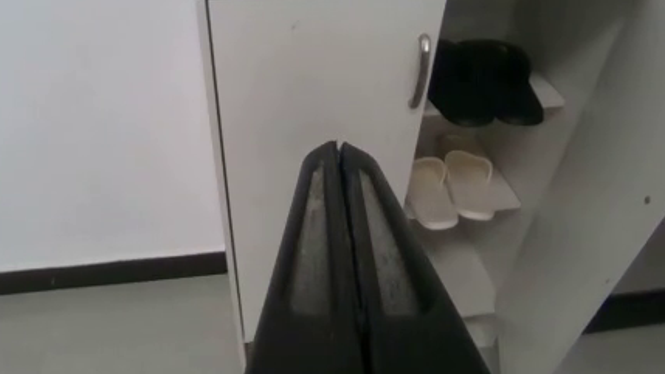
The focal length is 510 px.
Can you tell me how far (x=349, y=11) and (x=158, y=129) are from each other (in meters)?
0.499

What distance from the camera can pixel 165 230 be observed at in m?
1.044

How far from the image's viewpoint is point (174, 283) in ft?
3.715

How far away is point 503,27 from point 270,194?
52.7 cm

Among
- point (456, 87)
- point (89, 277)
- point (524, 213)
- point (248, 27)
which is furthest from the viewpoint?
point (89, 277)

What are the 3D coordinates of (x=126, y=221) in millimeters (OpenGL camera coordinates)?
(-423, -70, -1006)

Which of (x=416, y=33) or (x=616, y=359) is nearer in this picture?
(x=416, y=33)

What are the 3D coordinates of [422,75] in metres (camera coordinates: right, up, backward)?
(0.099, 0.125, -0.575)

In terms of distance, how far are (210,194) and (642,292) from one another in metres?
0.915

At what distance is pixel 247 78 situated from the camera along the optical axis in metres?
0.531

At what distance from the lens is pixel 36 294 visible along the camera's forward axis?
1082 millimetres

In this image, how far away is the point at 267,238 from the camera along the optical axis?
2.322 ft

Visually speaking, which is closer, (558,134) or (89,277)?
(558,134)

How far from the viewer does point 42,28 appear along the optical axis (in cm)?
73.0

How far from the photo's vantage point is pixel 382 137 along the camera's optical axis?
632 millimetres

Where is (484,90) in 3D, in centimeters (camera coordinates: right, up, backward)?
(21.4, 13.7, -73.5)

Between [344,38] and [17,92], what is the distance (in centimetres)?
58.4

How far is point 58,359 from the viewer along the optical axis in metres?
0.995

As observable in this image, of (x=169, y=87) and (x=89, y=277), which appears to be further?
(x=89, y=277)

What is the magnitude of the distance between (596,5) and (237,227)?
1.802 feet

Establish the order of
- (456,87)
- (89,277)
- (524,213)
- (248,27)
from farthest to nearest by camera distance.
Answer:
(89,277) → (524,213) → (456,87) → (248,27)

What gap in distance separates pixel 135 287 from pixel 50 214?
10.15 inches

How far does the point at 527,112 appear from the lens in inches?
28.08
